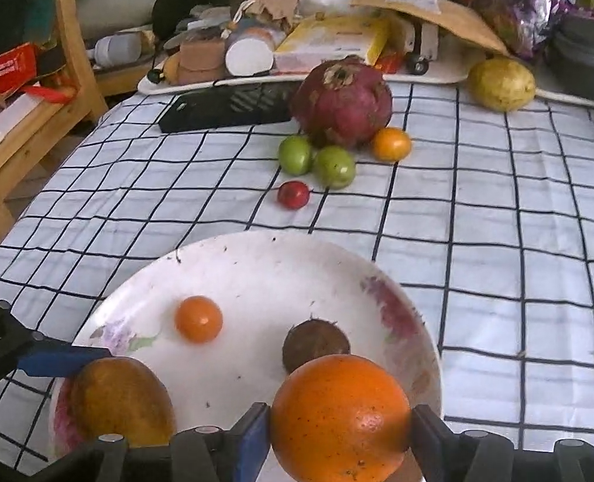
The distance between the lens and pixel column 302, row 14 is 512 mm.
The Euclidean distance from pixel column 302, row 14 to pixel column 67, row 132 measures 658 mm.
Pixel column 313, row 33 lies at roughly 484 mm from the camera.
Pixel column 129, row 19 lies at roughly 919 mm from the camera.
